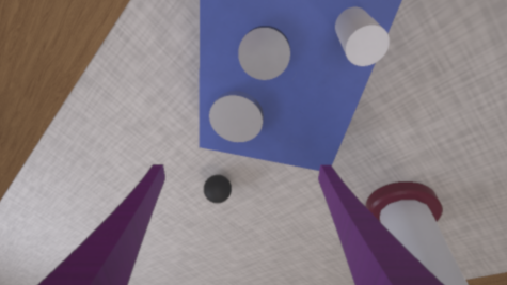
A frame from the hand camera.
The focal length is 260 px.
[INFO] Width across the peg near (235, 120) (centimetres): 5.3
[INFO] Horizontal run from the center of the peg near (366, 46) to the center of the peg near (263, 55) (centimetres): 6.9
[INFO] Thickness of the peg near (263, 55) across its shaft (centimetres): 4.3
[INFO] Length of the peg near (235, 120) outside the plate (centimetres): 1.0
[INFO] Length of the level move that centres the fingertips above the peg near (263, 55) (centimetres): 2.4
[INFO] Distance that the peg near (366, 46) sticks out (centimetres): 5.8
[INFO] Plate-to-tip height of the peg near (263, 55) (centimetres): 0.7
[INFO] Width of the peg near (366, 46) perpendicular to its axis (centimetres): 2.4
